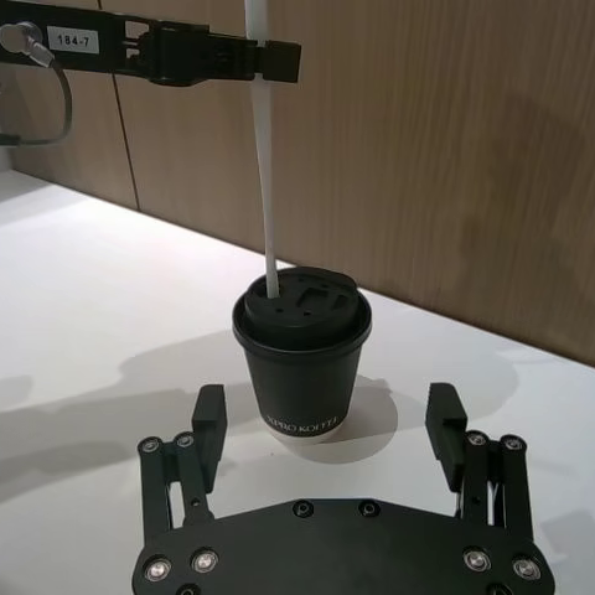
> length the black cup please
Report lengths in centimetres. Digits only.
11.4
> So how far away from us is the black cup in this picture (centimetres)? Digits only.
28.3
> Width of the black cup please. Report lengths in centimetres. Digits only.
7.9
